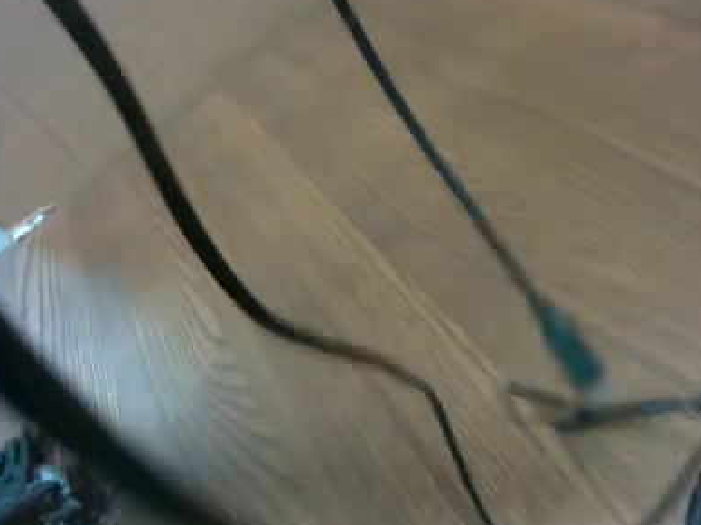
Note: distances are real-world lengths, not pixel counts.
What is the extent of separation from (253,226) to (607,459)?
433mm

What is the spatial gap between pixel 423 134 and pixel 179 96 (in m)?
0.449

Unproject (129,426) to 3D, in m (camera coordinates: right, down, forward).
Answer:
(-0.199, 0.150, 0.545)

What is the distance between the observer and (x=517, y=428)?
1.240ft

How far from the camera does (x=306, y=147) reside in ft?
2.300

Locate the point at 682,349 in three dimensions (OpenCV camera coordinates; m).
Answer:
(0.215, 0.056, 0.359)

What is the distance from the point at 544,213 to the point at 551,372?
0.485ft

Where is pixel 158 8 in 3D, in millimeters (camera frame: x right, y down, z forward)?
(-259, -347, 835)

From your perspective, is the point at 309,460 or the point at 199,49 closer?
the point at 309,460

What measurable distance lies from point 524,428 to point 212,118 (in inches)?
25.57

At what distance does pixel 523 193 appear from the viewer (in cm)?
50.3

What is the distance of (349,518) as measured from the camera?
0.393 metres

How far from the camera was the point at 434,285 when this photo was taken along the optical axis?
484 mm

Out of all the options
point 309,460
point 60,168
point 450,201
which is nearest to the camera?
point 309,460

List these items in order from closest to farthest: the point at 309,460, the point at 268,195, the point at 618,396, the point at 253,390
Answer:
the point at 618,396 < the point at 309,460 < the point at 253,390 < the point at 268,195

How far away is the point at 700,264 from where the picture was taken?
0.388m

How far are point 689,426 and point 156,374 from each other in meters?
0.457

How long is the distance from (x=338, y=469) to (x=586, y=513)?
17.4 cm

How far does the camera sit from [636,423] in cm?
34.4

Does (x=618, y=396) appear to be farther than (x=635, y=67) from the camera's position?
No

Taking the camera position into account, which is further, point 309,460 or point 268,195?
point 268,195

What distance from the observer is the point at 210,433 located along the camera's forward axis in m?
0.496

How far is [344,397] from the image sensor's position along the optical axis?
1.500ft
